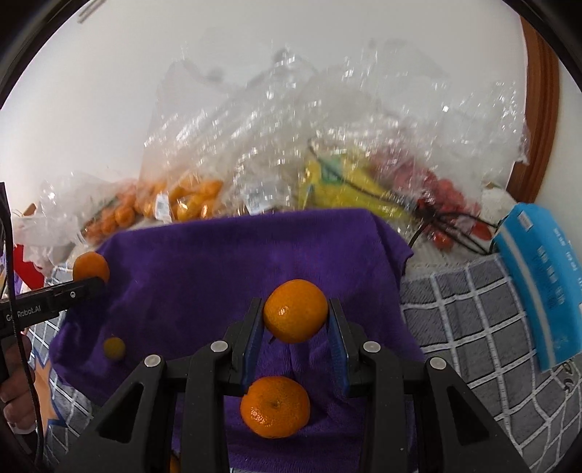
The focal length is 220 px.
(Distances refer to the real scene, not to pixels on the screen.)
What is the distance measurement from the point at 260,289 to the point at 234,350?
121mm

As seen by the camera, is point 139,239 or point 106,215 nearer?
point 139,239

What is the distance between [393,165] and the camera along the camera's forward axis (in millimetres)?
197

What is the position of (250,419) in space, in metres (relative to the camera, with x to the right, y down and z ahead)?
(-0.026, 0.100, 0.101)

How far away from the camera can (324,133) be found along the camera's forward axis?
0.705 feet

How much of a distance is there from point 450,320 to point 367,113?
208mm

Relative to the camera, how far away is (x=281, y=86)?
8.78 inches

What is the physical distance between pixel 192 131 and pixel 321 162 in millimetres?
181

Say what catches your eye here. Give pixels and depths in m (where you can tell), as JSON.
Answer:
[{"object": "blue packet", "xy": [538, 277]}, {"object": "small yellowish fruit", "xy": [114, 348]}, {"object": "grey checked cover", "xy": [466, 328], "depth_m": 0.138}, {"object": "tangerine", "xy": [295, 310], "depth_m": 0.102}]

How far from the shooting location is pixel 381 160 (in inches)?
7.84

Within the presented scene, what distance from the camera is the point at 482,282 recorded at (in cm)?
15.4

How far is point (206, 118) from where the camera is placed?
0.24 metres

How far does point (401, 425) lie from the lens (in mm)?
40

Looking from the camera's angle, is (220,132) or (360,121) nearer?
(360,121)

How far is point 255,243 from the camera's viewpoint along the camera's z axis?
0.741 feet

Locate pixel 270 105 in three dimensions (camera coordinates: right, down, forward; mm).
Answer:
(-30, -169, 227)

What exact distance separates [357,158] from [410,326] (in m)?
0.17
